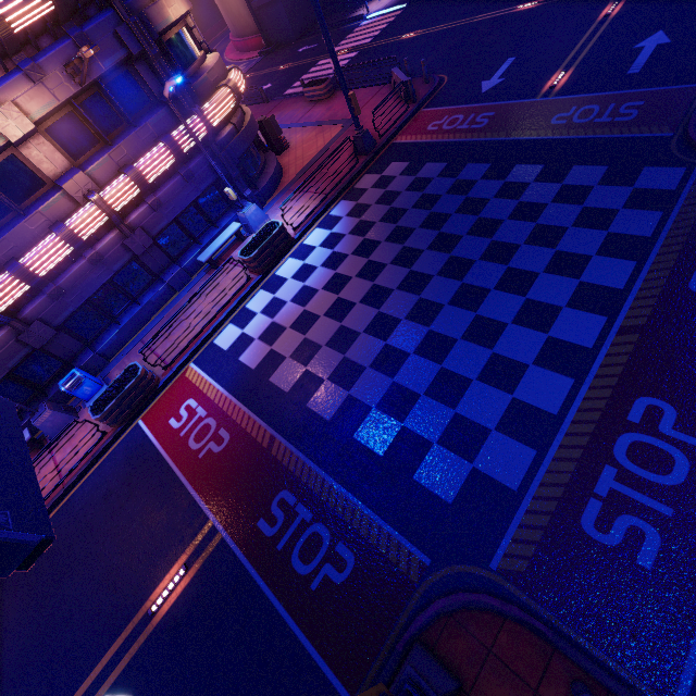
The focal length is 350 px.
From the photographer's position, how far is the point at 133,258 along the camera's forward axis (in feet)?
48.5

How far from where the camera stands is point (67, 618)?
902cm

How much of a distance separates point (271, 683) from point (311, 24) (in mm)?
51661

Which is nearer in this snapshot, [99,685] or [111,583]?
[99,685]

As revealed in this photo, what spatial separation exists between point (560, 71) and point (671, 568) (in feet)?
58.5

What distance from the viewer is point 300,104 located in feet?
79.6

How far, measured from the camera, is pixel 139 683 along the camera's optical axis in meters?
7.47

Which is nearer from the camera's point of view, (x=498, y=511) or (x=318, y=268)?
(x=498, y=511)

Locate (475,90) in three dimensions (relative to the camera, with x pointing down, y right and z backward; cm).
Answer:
(-1201, 597, -1625)

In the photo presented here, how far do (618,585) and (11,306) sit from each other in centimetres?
1794

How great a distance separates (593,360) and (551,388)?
3.59 ft

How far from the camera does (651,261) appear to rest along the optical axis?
8336 mm

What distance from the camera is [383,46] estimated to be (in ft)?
82.3

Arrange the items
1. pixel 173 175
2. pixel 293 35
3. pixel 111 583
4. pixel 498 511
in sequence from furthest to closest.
pixel 293 35 → pixel 173 175 → pixel 111 583 → pixel 498 511

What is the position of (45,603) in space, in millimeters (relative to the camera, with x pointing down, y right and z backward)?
(7002, -8316, -9555)

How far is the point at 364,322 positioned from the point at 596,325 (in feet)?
19.4

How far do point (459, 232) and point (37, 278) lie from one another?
14201 millimetres

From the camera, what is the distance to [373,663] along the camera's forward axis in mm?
6168

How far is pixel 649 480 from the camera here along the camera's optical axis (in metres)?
6.12

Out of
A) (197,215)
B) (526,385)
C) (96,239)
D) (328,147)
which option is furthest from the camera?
(328,147)

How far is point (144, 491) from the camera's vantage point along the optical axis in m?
10.4

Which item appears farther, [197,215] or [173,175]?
[197,215]

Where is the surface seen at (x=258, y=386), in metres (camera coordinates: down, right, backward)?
(1.22, -2.84, -11.02)
